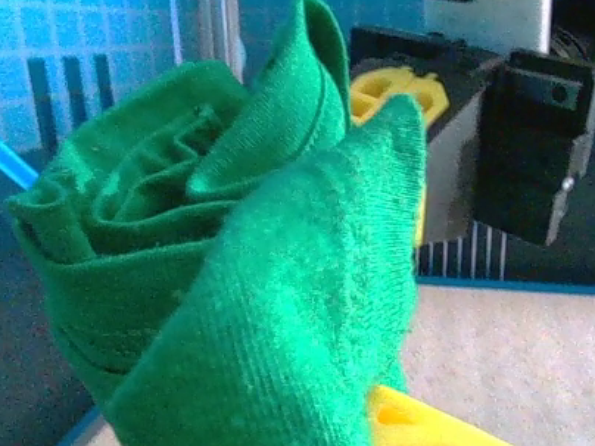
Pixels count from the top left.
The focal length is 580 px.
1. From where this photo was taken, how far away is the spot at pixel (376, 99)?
194 millimeters.
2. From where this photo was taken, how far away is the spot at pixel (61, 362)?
487 millimeters.
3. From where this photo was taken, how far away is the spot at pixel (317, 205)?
70 millimeters.
